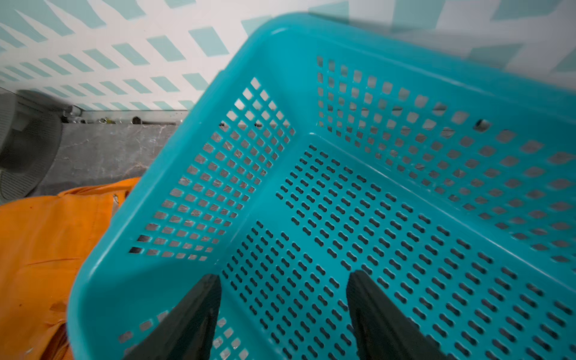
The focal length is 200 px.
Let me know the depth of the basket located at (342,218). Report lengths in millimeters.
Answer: about 202 millimeters
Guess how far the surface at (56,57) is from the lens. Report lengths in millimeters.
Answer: about 287 millimeters
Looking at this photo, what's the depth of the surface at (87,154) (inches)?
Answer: about 15.0 inches
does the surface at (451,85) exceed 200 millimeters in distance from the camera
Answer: no
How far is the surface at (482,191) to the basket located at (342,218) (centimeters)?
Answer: about 10.6 centimeters
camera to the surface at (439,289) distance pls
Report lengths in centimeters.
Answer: about 16.4 centimeters
